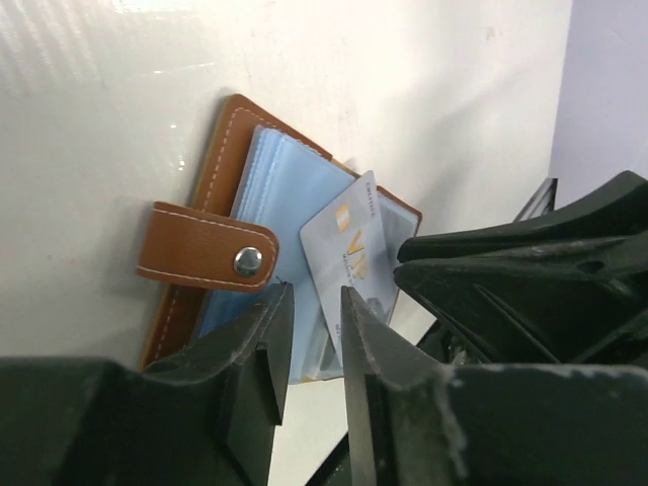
The pale credit card @ (342, 240): nearer than 0.02m to the end effector's fingertips? Reply YES or NO.

NO

The card holder @ (192, 243): nearer than 0.1m to the end effector's fingertips? Reply YES or NO.

YES

